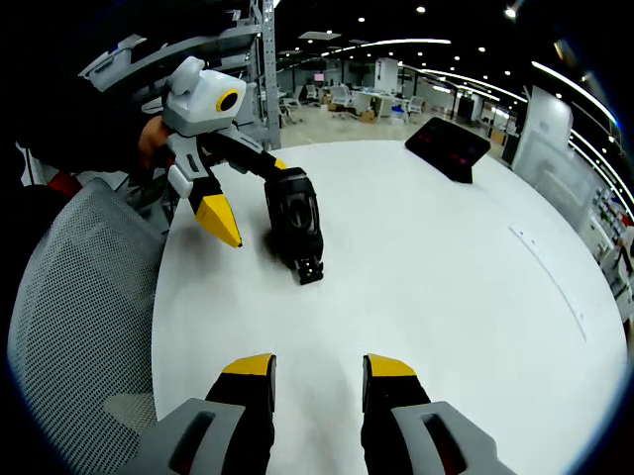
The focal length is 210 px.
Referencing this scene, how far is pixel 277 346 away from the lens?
0.162 meters

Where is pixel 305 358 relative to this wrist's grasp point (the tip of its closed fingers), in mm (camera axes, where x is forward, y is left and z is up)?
(30, 15, -25)

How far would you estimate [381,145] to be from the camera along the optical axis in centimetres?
49.6

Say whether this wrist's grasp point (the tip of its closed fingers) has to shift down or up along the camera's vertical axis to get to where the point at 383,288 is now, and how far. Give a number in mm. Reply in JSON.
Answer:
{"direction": "up", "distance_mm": 26}

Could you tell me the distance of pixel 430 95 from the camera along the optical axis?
12.343 feet

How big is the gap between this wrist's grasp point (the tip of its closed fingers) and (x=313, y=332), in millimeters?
48

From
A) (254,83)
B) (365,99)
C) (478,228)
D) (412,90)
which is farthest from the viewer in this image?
(412,90)

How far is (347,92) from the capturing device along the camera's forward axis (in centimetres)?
350.4

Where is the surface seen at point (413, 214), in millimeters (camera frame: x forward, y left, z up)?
(283, -139, 56)

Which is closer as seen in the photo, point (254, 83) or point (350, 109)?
point (254, 83)

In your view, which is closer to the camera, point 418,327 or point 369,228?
point 418,327

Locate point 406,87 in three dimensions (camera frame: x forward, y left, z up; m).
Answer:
(3.846, -2.275, 4.292)

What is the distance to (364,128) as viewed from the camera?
3146 mm

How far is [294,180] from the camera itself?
0.646 ft

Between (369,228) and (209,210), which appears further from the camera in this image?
(369,228)

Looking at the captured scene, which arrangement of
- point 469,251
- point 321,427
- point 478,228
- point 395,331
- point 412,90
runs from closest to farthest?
point 321,427 → point 395,331 → point 469,251 → point 478,228 → point 412,90

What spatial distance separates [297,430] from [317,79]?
20.273 feet

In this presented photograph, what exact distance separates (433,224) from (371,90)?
5.168 metres

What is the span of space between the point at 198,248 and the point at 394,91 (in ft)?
19.093

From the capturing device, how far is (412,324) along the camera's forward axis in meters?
0.172

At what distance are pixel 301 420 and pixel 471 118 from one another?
6.384 metres

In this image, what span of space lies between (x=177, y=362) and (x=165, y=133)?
0.759 feet

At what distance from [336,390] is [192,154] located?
0.234 meters

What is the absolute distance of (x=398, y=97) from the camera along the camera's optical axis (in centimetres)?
357.5

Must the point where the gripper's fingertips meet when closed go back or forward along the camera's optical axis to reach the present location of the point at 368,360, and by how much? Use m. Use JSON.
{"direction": "back", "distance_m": 0.033}

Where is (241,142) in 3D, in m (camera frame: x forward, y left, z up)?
(0.215, 0.093, 0.131)

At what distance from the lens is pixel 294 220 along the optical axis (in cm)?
19.7
